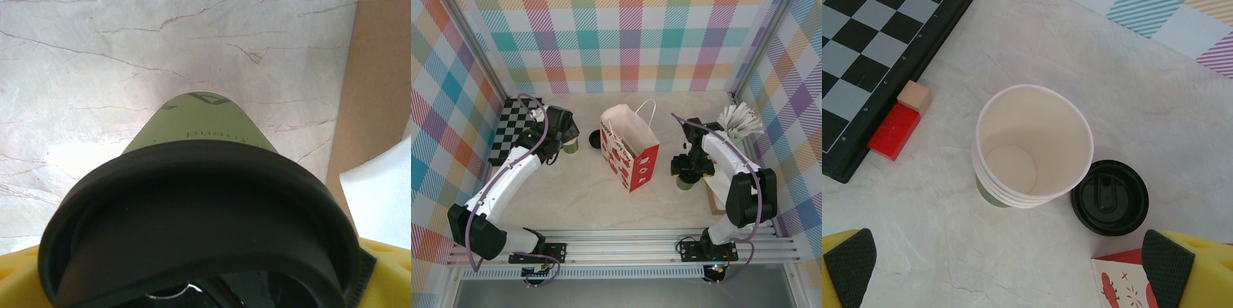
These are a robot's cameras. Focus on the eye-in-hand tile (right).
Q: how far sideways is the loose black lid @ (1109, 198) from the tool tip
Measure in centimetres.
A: Right by 12.8 centimetres.
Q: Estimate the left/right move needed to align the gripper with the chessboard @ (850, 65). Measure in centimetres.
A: Left by 18.2 centimetres.
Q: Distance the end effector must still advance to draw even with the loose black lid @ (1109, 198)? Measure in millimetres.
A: About 206 millimetres.
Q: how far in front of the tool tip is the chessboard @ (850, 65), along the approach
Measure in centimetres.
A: About 25.6 centimetres.
